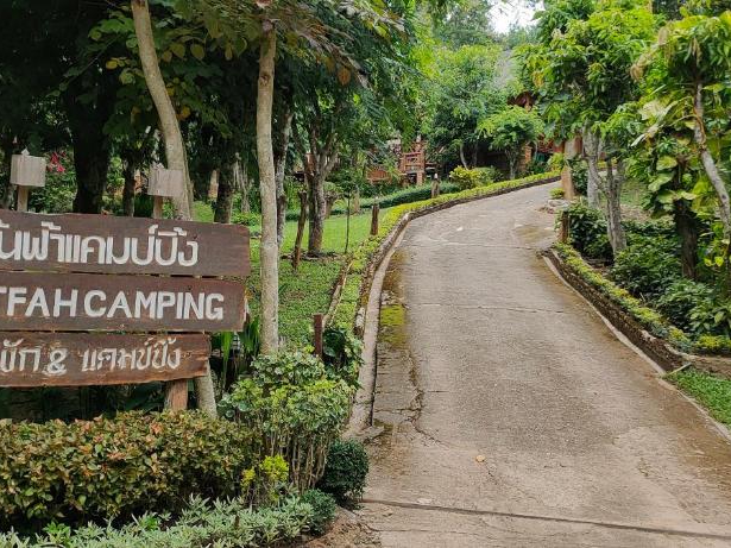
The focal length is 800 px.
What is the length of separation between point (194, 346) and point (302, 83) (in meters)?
4.38

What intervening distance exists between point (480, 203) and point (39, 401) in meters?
24.8

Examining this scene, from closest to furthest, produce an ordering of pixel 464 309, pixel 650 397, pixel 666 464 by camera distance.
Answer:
pixel 666 464, pixel 650 397, pixel 464 309

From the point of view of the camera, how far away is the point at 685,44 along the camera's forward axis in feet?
39.1

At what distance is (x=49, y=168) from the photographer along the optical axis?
2553cm

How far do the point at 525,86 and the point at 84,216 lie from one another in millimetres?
18141

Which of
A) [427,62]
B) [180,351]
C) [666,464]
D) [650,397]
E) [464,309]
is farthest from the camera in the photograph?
[427,62]

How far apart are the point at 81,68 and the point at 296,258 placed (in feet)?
30.3

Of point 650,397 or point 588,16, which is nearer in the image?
point 650,397

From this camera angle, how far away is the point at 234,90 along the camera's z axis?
874cm

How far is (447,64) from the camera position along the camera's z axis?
3419 cm

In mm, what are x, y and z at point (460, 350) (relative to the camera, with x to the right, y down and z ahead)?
(1391, 1117, 11812)

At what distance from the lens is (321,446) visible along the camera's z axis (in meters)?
6.05

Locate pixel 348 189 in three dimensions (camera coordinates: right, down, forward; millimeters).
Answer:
(-447, -2230, 21139)

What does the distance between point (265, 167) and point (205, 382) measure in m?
1.78

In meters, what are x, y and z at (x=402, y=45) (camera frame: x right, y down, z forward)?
(0.48, -2.99, 10.51)

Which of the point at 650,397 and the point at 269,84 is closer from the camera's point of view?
the point at 269,84

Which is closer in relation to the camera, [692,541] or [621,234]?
[692,541]

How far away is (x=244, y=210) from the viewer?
78.3 ft

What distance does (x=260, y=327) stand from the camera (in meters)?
6.67

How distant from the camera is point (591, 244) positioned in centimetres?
1857

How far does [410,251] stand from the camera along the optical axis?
1973 cm

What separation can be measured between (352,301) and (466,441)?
4.47 metres
